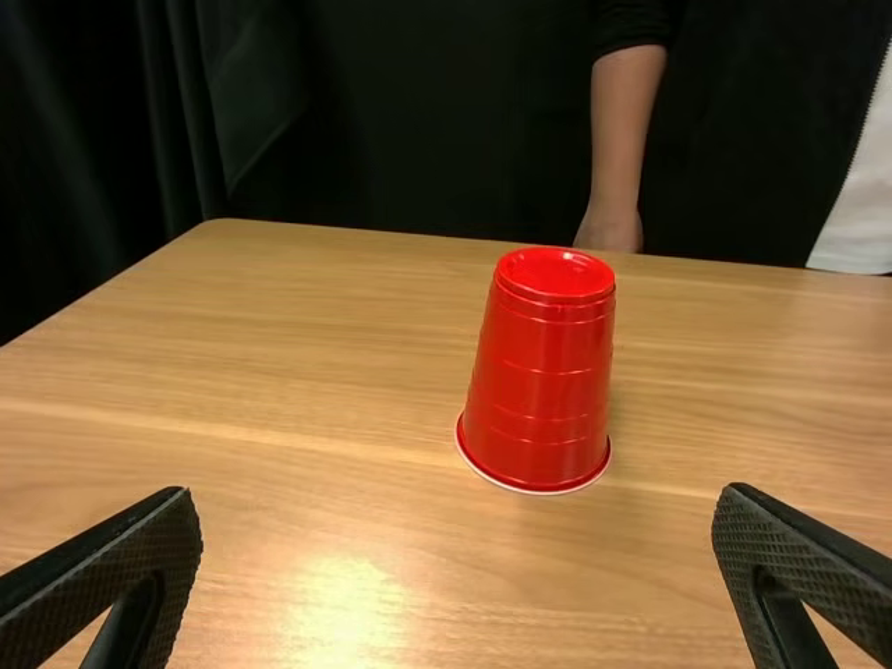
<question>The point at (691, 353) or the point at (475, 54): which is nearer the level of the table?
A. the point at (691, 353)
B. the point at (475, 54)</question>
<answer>A.</answer>
